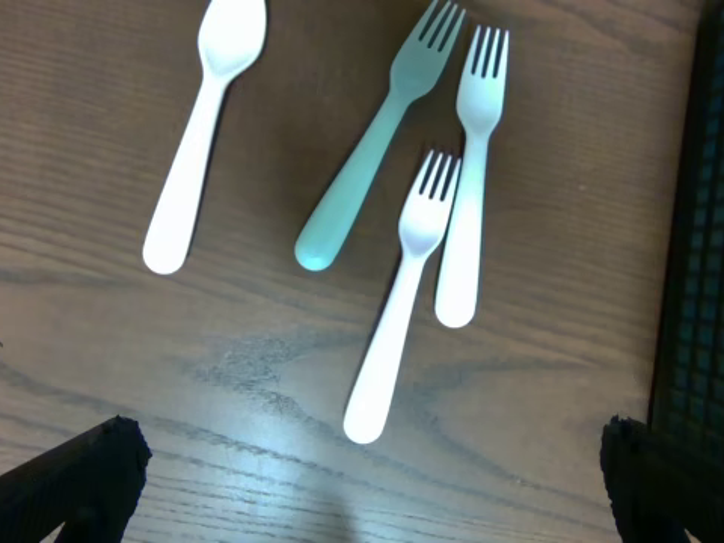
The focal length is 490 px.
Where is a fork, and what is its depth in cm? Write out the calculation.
Pixel: (427, 208)
Edge pixels: (361, 442), (442, 155)
Apparent size = √((442 − 361)² + (442 − 155)²) = 298 px
Real size ≈ 16.3 cm
Depth = focal length × real size / apparent size = 490 × 16.3 / 298 = 26.8 cm
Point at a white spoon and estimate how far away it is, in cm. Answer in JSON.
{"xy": [233, 32], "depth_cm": 25.7}
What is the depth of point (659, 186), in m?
0.28
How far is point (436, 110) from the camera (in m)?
0.27
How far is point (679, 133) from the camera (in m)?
0.28
